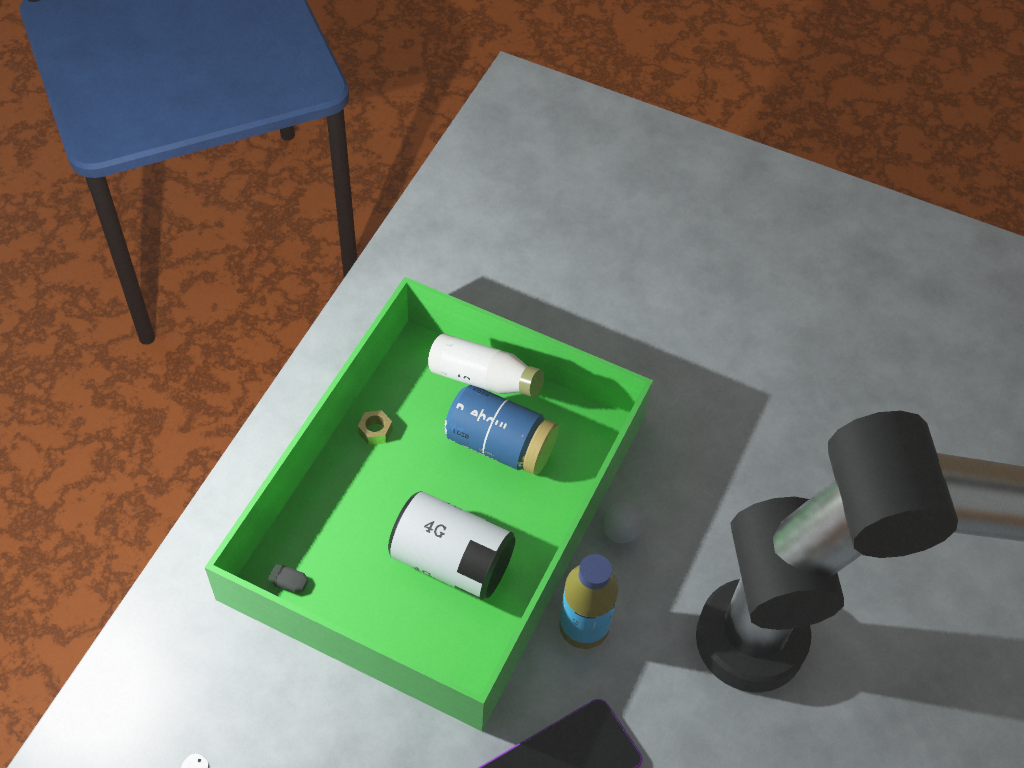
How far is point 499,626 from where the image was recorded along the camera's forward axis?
53.38 inches

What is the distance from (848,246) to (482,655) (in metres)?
0.693

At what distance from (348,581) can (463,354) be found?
264 mm

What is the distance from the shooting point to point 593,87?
1786 mm

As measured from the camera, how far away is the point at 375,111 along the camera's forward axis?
8.933 ft

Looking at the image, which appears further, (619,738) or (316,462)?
(316,462)

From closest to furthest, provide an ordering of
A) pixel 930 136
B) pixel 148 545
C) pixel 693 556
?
pixel 693 556, pixel 148 545, pixel 930 136

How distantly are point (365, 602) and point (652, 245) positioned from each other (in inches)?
22.52

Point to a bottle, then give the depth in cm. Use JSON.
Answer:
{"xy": [483, 366], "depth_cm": 141.6}

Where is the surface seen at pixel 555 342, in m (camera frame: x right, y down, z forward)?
(0.047, -0.045, 1.463)

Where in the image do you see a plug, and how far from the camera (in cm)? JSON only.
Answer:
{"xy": [288, 579], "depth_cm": 136.1}

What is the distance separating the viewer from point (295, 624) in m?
1.307

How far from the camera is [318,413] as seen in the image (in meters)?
1.407

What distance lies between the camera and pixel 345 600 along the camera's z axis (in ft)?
4.479

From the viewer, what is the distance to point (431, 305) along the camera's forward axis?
1514 mm

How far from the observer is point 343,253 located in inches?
95.06

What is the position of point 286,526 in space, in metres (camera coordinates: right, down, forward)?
(-0.234, 0.148, 1.409)

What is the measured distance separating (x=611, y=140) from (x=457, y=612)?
26.83 inches

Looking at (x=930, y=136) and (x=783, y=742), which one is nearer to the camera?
(x=783, y=742)
